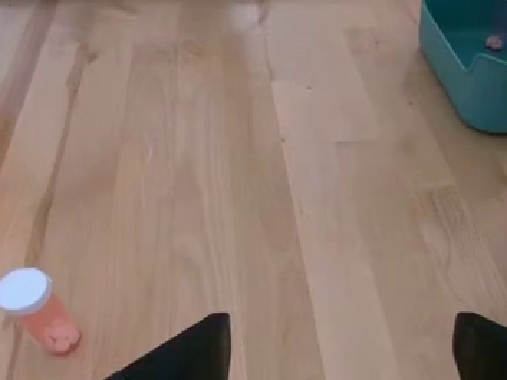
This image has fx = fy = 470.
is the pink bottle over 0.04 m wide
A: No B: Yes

A

